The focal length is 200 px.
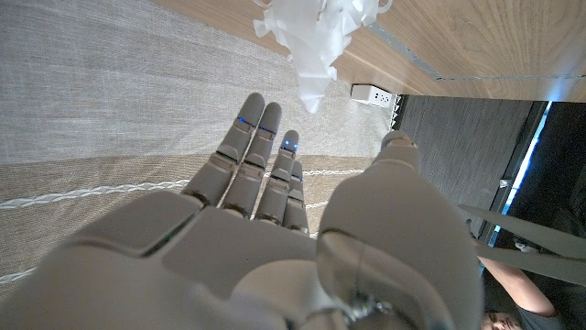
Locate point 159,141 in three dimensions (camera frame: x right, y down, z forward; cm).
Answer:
(-25.3, -5.2, 37.6)

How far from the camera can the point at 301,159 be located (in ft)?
2.004

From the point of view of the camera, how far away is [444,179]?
1598 mm

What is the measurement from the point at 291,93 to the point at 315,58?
0.397m

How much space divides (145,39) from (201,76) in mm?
93

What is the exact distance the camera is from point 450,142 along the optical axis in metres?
1.539

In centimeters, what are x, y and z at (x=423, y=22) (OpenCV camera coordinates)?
(15.1, -16.5, 24.3)

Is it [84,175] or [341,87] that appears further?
[341,87]

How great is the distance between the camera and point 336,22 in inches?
7.21

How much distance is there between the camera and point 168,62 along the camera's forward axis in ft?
1.167

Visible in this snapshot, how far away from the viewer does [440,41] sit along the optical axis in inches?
11.06

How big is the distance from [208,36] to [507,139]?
6.086 feet

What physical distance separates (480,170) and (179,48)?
74.61 inches

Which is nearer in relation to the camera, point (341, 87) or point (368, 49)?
point (368, 49)

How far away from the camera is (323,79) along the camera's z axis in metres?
0.152

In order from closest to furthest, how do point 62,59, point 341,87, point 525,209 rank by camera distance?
point 62,59
point 341,87
point 525,209

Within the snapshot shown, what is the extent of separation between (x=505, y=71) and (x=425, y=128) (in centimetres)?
144.6

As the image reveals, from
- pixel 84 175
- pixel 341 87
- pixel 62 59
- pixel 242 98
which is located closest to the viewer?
pixel 62 59

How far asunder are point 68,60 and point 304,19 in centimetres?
35.0

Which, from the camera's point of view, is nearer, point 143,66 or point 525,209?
point 143,66

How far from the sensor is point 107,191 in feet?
1.154

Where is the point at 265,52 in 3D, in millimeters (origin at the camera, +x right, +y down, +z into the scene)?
(-69, -248, 458)

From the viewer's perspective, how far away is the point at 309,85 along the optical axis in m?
0.154
